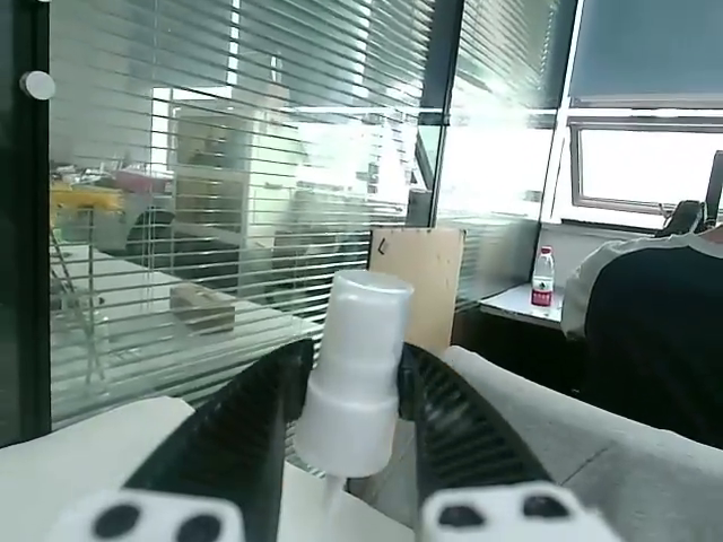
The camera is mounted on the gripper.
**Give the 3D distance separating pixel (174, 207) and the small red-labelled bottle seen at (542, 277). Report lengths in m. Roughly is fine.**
Around 1.37 meters.

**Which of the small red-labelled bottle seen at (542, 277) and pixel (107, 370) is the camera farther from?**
The small red-labelled bottle seen at (542, 277).

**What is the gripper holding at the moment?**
It is holding a white, roughly cylindrical plastic piece with a thin stem at the bottom between its two black fingers.

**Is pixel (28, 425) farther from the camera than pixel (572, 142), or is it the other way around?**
Pixel (572, 142).

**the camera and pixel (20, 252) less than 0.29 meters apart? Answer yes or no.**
No.

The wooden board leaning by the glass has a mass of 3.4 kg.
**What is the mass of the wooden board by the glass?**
The wooden board has a mass of 3.4 kg.

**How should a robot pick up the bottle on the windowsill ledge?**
Grip it gently around the middle and keep it upright, so the soft plastic isn't crushed and nothing spills.

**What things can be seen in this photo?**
There are gripper fingers, a white plastic piece, a bottle with a red label, a person in a dark top with pale sleeves, window blinds, glass panels and a wooden board.

